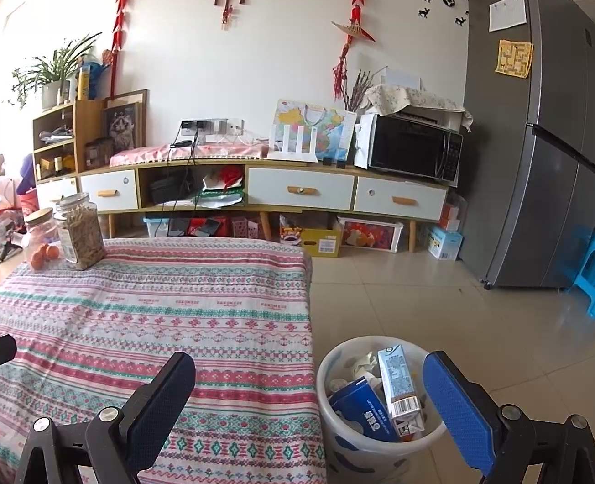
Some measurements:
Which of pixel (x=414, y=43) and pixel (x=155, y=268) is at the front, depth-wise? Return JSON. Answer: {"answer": "pixel (x=155, y=268)"}
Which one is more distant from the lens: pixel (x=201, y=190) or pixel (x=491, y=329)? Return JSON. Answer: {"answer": "pixel (x=201, y=190)"}
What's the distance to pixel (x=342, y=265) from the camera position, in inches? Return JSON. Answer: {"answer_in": 49.2}
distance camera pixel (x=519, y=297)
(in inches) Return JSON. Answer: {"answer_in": 43.0}
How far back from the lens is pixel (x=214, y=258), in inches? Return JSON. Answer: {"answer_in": 22.0}
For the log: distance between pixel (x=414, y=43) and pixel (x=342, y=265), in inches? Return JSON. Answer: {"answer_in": 52.2}
